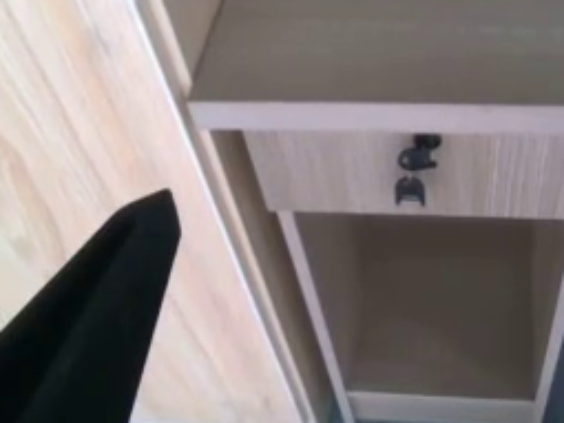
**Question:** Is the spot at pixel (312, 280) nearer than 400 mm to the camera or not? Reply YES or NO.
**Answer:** NO

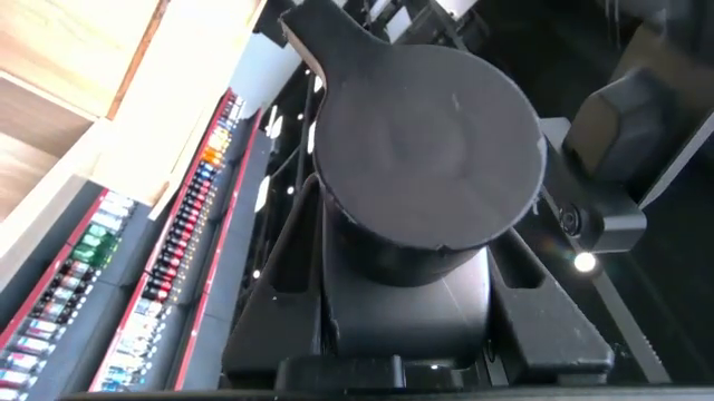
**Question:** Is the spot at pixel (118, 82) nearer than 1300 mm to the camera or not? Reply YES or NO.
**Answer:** YES

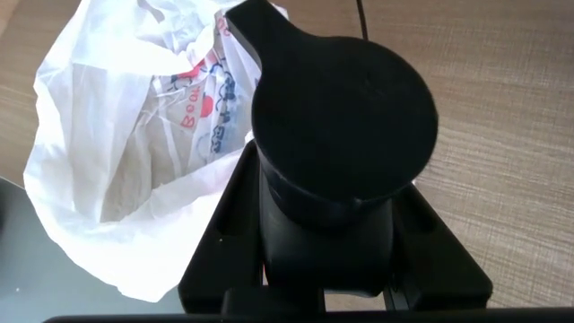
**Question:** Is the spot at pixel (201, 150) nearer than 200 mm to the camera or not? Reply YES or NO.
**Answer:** NO

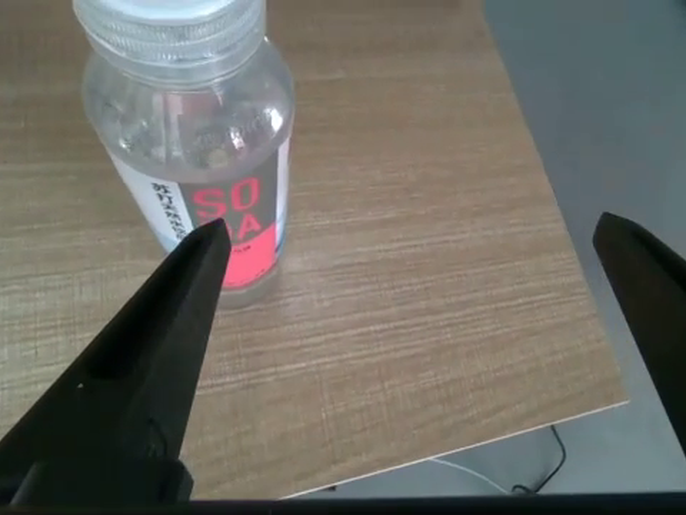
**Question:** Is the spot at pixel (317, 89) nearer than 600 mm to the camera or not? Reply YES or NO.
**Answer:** YES

